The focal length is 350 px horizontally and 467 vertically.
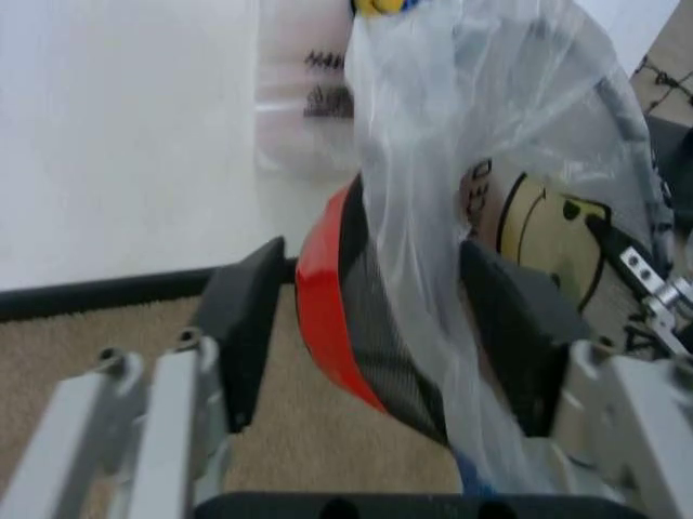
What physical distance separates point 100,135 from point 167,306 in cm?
25.7

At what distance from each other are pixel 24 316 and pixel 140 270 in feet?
0.586

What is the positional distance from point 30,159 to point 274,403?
394mm

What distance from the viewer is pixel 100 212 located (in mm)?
467

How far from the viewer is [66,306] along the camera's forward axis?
0.549 meters

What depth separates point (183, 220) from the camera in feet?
1.688

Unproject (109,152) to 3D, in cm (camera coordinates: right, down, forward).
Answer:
(-28.5, -10.2, 42.2)

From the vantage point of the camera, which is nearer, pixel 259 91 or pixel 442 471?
pixel 259 91

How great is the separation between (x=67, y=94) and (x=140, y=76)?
7.5 cm

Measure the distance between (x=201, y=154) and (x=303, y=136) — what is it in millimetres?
136

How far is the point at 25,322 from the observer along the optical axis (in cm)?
54.0

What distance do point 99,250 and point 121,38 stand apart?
251 millimetres

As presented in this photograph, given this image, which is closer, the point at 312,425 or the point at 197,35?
the point at 197,35

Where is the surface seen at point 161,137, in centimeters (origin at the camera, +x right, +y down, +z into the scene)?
(-22.6, -11.7, 43.0)

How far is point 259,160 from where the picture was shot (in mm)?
450

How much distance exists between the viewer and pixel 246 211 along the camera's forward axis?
0.541m

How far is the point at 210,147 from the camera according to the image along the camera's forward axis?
1.498 ft

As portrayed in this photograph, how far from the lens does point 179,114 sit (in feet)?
1.373

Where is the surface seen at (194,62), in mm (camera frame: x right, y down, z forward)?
(-168, -169, 389)

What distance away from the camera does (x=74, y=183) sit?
1.415 ft
